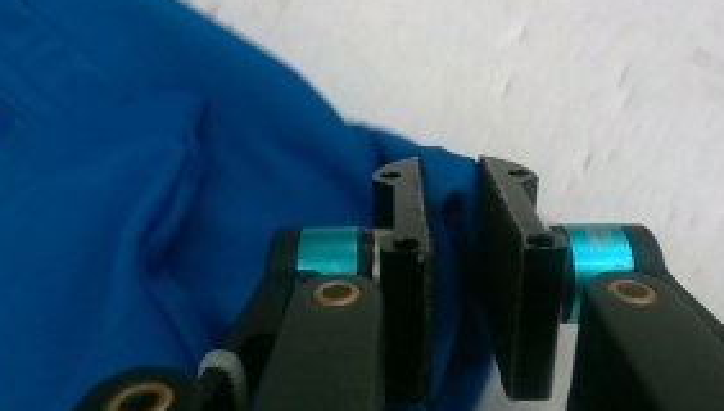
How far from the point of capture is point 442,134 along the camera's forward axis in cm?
13.5

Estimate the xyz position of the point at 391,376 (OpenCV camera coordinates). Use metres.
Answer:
(0.005, 0.027, 0.086)

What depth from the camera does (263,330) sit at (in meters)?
0.073

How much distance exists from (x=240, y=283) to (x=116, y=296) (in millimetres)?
24

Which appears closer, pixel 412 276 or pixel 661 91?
pixel 412 276

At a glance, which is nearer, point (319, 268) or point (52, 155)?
point (319, 268)

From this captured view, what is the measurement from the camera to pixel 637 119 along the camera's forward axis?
129 millimetres

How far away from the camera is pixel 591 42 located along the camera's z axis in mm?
142

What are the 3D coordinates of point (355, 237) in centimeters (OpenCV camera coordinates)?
(-0.1, 0.5, 8.9)

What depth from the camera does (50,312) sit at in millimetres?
114

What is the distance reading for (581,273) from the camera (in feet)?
0.261

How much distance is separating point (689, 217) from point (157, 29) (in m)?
0.139

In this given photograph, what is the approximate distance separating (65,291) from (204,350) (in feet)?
0.106

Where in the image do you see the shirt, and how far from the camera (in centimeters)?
(44,222), 12.4 centimeters

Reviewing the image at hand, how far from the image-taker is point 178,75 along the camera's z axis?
145mm

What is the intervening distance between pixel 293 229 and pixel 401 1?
0.307 ft

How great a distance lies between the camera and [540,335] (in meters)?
0.081

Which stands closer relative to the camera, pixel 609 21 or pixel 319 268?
pixel 319 268
